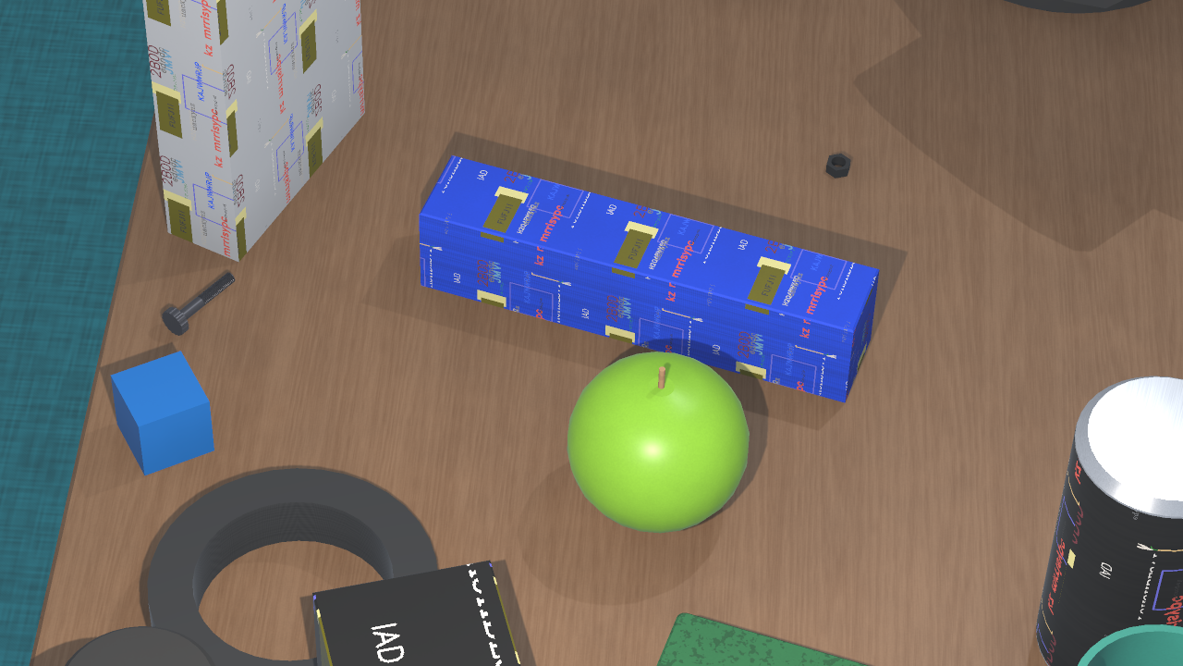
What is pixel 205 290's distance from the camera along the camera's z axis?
1349mm

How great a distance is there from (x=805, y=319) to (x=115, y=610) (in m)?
0.30

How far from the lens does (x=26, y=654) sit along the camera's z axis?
7.396 ft

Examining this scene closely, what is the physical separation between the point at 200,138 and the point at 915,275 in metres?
0.31

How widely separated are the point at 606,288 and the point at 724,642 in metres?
0.19

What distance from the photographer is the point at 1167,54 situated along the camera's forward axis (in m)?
1.47

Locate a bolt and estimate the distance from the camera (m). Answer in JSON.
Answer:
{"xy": [180, 317], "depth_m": 1.335}

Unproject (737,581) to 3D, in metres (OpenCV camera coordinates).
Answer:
(0.057, 0.097, 1.262)

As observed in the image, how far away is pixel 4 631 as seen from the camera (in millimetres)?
2267

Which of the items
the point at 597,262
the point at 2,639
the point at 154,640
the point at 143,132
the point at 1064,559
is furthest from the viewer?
the point at 143,132

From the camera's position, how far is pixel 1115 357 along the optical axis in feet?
4.41

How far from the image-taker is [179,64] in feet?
4.26

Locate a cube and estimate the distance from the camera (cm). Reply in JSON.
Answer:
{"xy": [163, 413], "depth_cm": 127.4}

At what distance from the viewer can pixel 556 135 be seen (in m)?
1.43

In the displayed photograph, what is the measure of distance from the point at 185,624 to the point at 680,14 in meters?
0.42

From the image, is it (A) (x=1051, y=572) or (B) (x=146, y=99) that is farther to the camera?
(B) (x=146, y=99)

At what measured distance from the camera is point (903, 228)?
1.39 m

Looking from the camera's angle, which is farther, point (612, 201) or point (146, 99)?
point (146, 99)

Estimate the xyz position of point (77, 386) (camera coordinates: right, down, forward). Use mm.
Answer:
(-385, 40, 2421)
